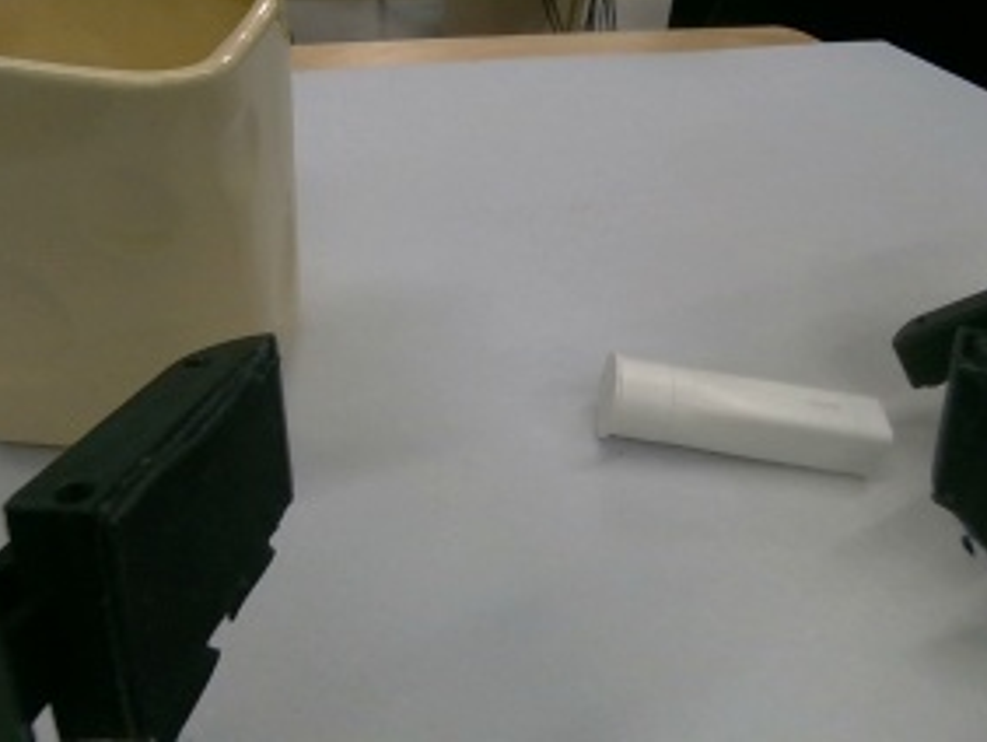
If the image centre were the origin and the x-axis pointed left, would the cup's x value be positive or negative? Answer: Positive
Which half of a mirrored copy of this photo contains the cup, right or left? Answer: Right
